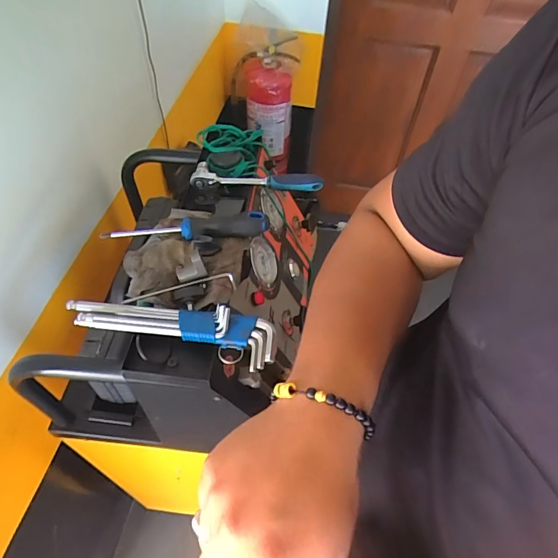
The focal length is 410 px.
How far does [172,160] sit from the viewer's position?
2.253 ft

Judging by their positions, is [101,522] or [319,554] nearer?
[319,554]

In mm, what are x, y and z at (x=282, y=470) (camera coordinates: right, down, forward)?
(2, 108, 231)

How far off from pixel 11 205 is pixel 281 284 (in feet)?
1.634

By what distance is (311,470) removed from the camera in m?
0.232

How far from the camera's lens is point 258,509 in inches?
8.50

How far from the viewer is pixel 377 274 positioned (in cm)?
34.2

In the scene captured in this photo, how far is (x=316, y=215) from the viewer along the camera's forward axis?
67.80 inches

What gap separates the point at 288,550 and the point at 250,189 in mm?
470

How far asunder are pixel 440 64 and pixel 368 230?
1.302 meters

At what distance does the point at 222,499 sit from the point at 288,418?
0.193 feet

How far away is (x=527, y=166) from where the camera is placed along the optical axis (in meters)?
0.220

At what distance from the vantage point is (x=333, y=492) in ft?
0.746

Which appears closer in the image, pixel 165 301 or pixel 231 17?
pixel 165 301

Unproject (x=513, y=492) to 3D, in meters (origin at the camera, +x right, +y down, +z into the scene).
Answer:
(0.132, 0.120, 0.229)

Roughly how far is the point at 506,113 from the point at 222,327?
0.306 meters

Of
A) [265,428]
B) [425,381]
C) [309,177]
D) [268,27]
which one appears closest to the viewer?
[265,428]

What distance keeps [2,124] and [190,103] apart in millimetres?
556

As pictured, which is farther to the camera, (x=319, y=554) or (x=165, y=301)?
(x=165, y=301)

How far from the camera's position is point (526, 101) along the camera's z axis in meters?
0.223

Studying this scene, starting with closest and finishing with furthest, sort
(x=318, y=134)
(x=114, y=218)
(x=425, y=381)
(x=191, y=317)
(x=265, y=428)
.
(x=265, y=428), (x=425, y=381), (x=191, y=317), (x=114, y=218), (x=318, y=134)

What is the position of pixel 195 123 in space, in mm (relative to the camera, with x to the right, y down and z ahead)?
(-289, -535, 1407)

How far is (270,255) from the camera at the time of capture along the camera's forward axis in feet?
2.005
